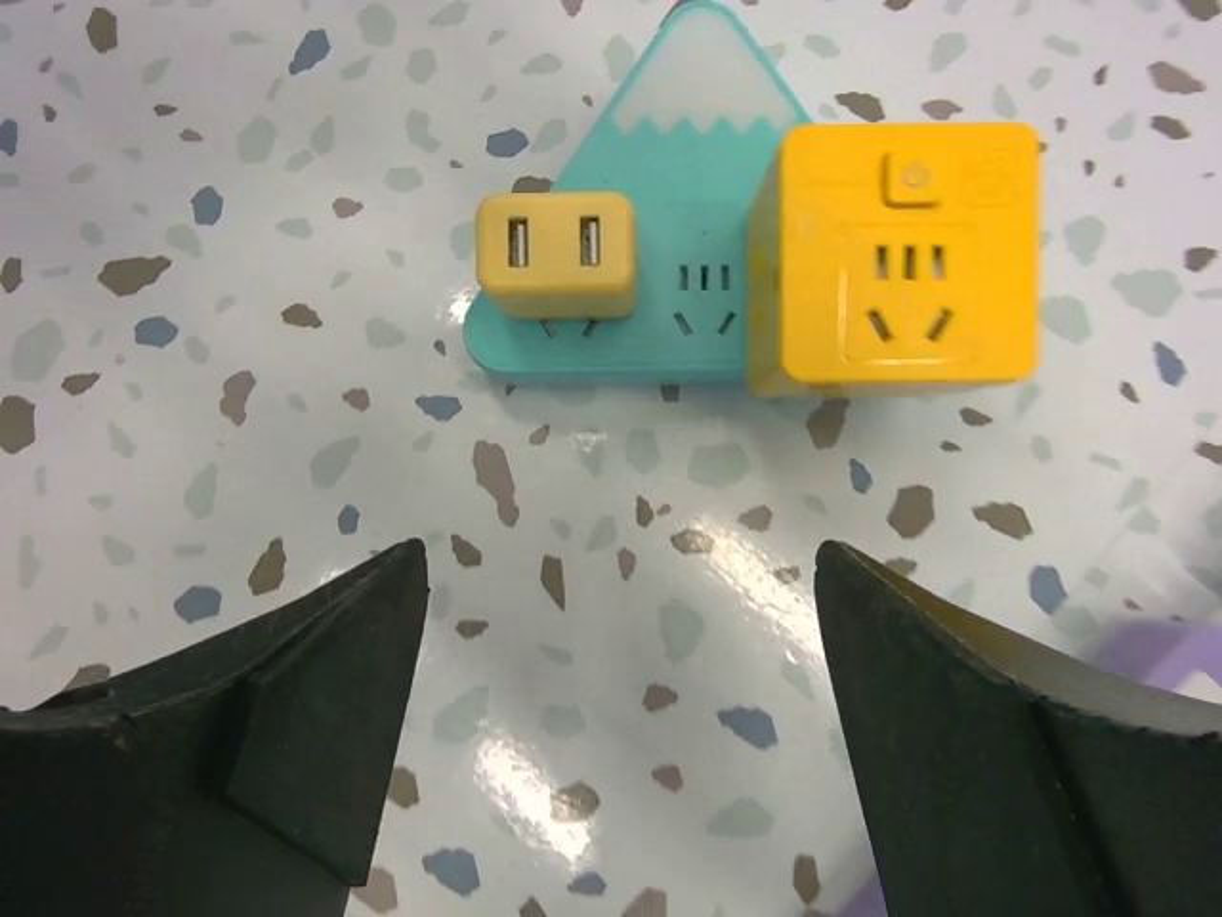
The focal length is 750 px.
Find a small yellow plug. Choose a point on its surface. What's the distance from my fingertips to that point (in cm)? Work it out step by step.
Where the fingertips would meet: at (619, 560), depth ≈ 14.9 cm
Small yellow plug: at (556, 255), depth ≈ 18.6 cm
Ahead = object depth − fingertip depth = 18.6 − 14.9 = 3.7 cm
Right of the fingertips ≈ -1.6 cm
Down from the fingertips ≈ -7.1 cm
Distance = √(ahead² + right² + down²) = √(3.7² + (-1.6)² + (-7.1)²) = 8.2 cm
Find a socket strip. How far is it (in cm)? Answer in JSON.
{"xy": [669, 115], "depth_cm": 23.0}
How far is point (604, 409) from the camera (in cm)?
25.8
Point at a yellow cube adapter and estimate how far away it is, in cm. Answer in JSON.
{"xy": [904, 258], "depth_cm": 16.8}
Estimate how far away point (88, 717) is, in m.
0.064
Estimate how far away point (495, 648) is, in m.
0.244
